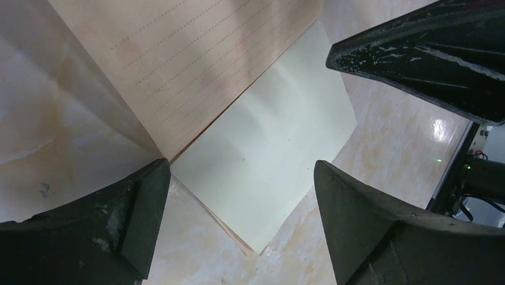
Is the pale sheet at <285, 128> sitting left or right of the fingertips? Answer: Right
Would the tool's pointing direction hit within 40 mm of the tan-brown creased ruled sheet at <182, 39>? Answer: No
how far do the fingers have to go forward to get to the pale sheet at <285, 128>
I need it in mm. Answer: Approx. 52 mm
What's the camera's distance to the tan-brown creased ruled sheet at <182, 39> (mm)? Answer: Approx. 145 mm
